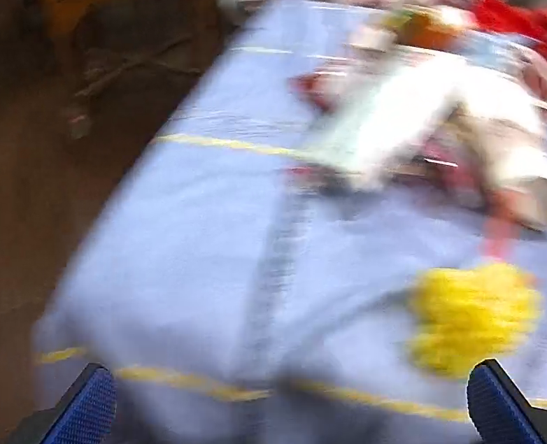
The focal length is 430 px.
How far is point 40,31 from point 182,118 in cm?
221.7

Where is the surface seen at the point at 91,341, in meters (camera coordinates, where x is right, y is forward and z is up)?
(-0.083, 0.177, -0.053)

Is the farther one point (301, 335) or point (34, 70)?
point (34, 70)

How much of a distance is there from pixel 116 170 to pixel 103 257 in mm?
913

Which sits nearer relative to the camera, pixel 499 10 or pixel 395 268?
pixel 395 268

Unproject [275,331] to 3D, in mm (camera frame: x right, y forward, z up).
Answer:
(1, 176, -46)

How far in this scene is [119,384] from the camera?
17.0 centimetres

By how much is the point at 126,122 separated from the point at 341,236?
1.136 m

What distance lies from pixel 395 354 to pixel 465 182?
10.2cm

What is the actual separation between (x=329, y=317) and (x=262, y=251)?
47 mm

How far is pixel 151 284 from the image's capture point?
191 mm

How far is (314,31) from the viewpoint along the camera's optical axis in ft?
1.378

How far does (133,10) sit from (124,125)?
1.290 m

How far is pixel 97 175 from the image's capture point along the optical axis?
103.2 cm

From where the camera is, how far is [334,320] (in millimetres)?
180

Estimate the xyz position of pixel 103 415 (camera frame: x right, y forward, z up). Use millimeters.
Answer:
(-45, 99, -50)

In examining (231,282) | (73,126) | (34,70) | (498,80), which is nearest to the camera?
(231,282)

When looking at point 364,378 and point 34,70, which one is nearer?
point 364,378

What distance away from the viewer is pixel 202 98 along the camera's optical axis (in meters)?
0.315

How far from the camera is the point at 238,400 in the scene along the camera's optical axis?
164 mm

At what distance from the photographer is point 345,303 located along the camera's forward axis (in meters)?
0.186

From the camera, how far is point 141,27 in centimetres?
185.4

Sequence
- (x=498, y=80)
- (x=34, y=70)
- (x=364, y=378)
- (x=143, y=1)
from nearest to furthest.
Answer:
1. (x=364, y=378)
2. (x=498, y=80)
3. (x=34, y=70)
4. (x=143, y=1)
